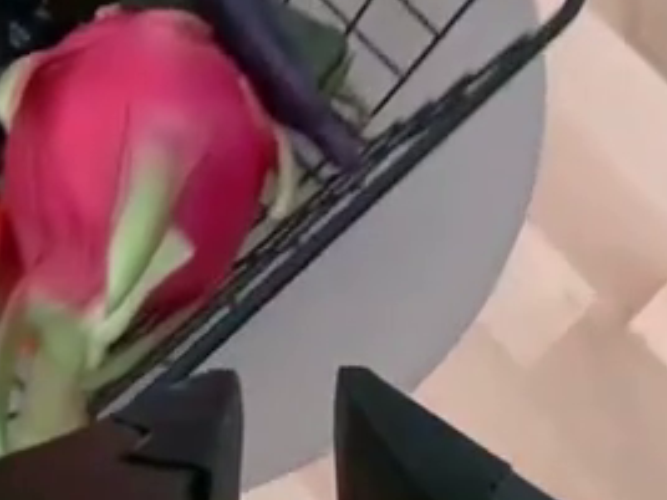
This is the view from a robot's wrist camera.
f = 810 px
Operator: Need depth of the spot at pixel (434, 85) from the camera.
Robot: about 35.0 cm
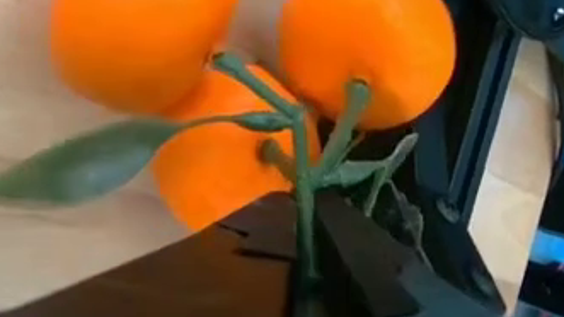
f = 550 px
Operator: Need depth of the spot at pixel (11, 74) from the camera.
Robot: about 11.6 cm
